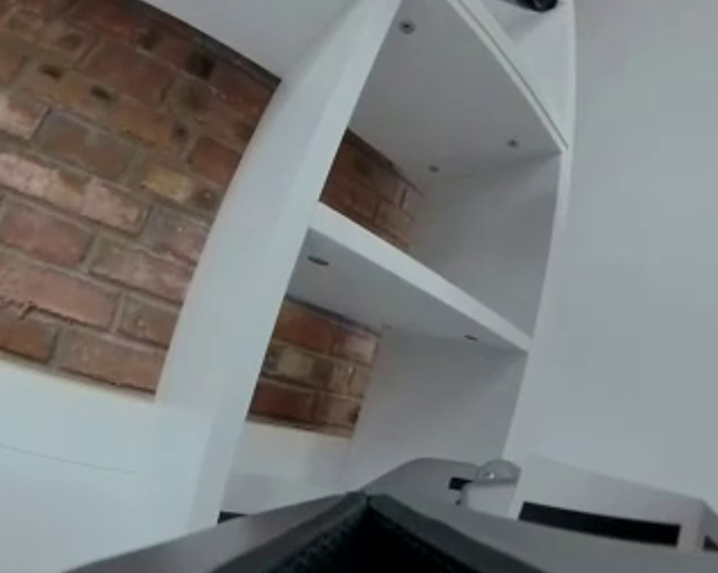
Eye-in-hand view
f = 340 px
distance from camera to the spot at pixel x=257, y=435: 37.7 centimetres.
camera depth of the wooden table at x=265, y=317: Can't see any wooden table.
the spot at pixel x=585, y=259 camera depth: 65.6 centimetres.
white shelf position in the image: x=404, y=284
